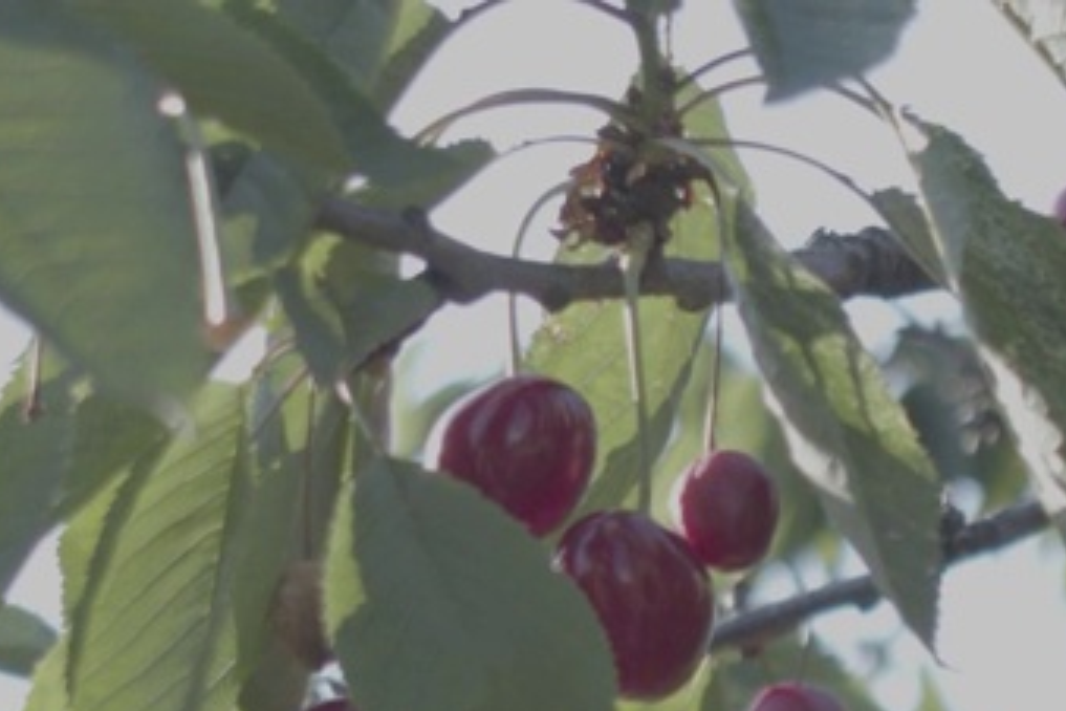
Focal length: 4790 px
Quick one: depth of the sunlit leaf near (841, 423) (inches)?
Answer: ~21.6 in
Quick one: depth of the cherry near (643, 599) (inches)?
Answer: ~23.4 in
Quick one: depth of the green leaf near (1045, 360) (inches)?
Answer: ~20.7 in
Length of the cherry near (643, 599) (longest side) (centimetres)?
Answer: ~2.4 cm
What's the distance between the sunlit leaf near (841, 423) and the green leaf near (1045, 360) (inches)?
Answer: ~1.2 in
